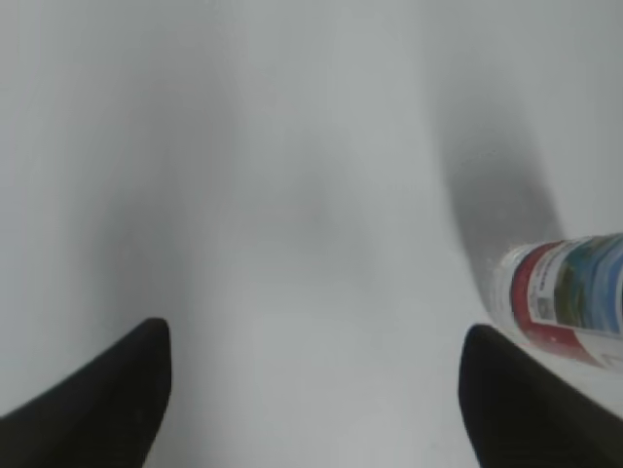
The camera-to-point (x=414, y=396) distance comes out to 290 mm.
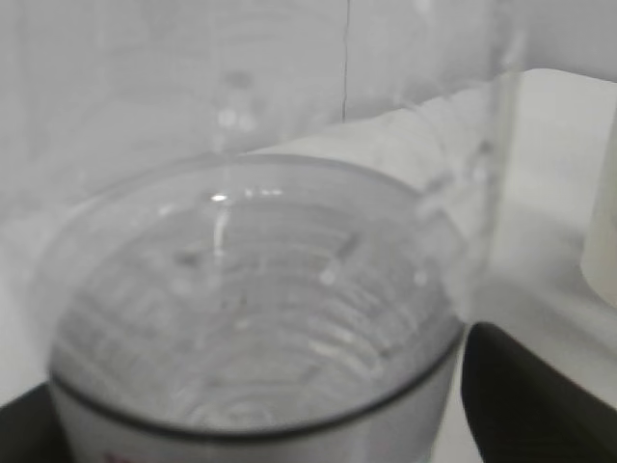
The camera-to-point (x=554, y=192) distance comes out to 348 mm.
